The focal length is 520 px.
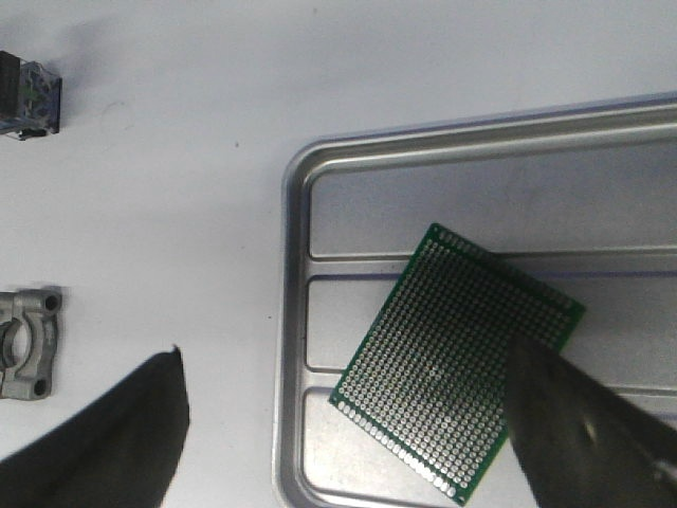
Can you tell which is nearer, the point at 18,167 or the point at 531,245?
the point at 531,245

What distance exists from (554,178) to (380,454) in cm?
11.8

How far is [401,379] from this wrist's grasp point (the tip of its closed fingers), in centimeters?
8.4

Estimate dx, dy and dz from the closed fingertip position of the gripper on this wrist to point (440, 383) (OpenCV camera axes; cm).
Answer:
(3.5, 1.9, 7.3)

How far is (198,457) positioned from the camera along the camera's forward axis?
0.225m

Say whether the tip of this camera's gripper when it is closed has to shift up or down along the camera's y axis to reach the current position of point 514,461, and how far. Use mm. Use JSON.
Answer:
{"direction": "down", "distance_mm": 42}

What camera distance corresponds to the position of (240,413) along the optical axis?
0.221m

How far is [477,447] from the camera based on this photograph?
0.596 ft

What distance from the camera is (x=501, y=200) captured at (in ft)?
0.626

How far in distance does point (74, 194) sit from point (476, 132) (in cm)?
20.5

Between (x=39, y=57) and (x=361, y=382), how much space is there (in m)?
0.258

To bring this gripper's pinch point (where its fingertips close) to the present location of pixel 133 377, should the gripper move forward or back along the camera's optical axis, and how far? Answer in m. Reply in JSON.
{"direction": "back", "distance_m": 0.017}

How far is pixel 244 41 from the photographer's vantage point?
0.812 ft

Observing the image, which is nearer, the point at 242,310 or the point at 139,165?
the point at 242,310

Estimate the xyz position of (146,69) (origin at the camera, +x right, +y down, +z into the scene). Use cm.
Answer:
(-9.6, -8.8, 26.8)

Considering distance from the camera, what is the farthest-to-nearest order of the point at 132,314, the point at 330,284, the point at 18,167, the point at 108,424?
the point at 18,167 > the point at 132,314 > the point at 330,284 > the point at 108,424

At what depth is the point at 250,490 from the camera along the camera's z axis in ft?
0.702

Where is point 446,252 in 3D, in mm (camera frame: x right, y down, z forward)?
(42, 4, 195)

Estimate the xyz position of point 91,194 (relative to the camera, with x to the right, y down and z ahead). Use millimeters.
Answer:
(-125, -25, 270)

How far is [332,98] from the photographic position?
22.6cm

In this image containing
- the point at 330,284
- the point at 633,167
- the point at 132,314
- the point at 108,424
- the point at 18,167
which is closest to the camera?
the point at 108,424

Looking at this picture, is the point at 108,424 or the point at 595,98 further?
the point at 595,98

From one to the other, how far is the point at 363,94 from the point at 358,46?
0.074ft

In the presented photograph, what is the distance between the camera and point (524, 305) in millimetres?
182

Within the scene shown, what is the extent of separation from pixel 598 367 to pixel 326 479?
0.106m

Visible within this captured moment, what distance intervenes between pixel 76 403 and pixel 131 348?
0.135 ft

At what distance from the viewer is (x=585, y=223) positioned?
179 mm
